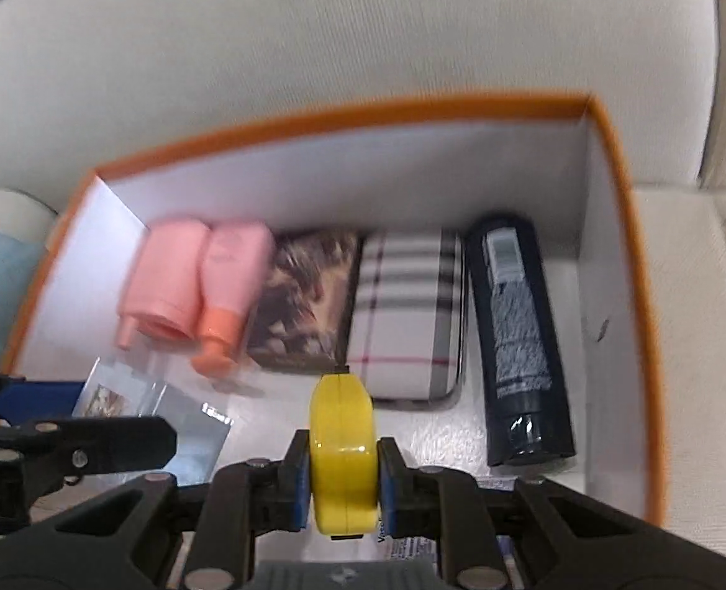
greater camera distance (pixel (603,250), pixel (684,254)) = pixel (684,254)
depth at pixel (2,218) = 18.4 inches
pixel (190,159) camera range = 9.3 inches
pixel (661,15) z distance from camera = 8.2 inches
pixel (679,181) depth value = 11.2 inches
distance from camera to pixel (444,53) = 10.8 inches
